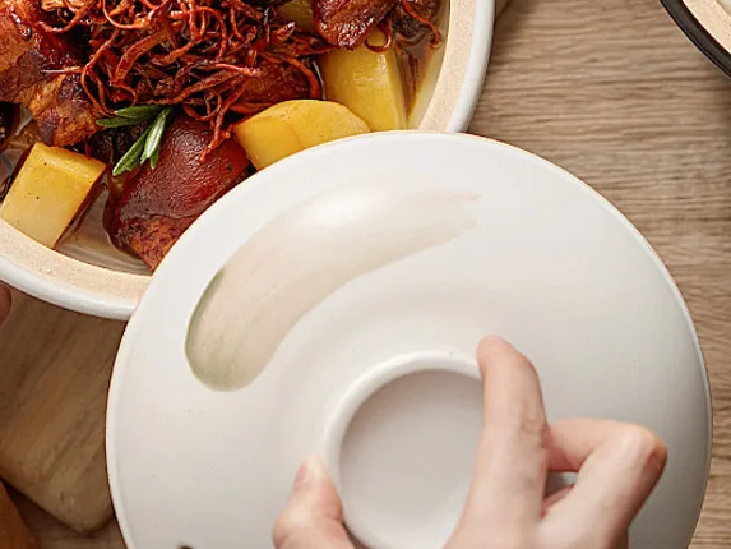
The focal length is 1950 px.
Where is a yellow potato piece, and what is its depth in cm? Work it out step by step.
Pixel: (294, 129)
Endpoints: (237, 141), (357, 116)
Size in the image = √((357 − 237)² + (141 − 116)²) = 123 px
True size ≈ 3.9 cm
Depth = focal length × true size / size in the image = 1950 × 3.9 / 123 = 61.8 cm
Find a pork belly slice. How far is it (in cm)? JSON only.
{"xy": [23, 55], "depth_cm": 63.0}
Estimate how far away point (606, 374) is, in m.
0.52
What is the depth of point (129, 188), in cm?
64.5
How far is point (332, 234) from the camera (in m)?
0.52
